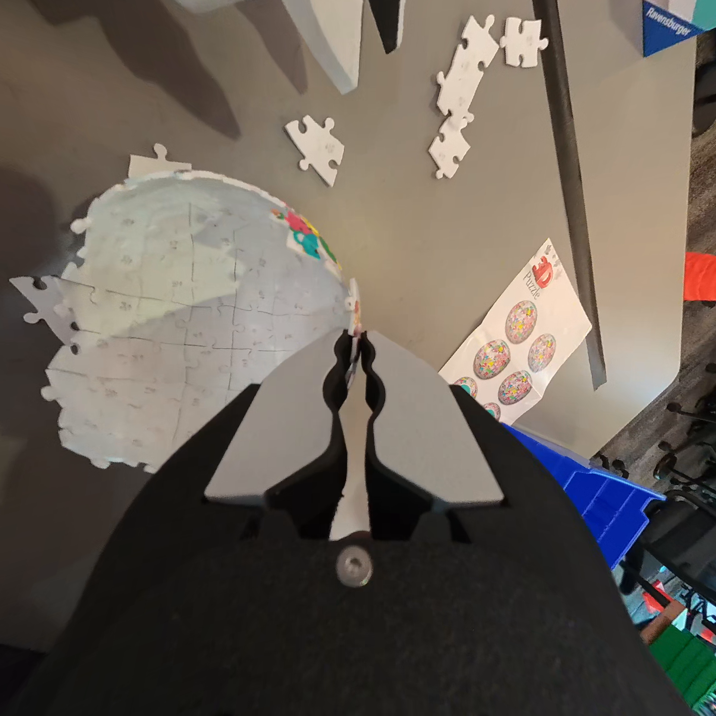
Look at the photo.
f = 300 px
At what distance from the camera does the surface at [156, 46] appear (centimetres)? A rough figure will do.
15 centimetres from the camera.
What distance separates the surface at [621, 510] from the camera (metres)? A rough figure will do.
Depth: 0.38 metres.
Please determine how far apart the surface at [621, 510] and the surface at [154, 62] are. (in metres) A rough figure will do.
Around 0.60 metres, point to point.
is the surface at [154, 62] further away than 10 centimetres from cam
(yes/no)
yes
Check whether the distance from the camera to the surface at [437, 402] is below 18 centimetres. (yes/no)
yes
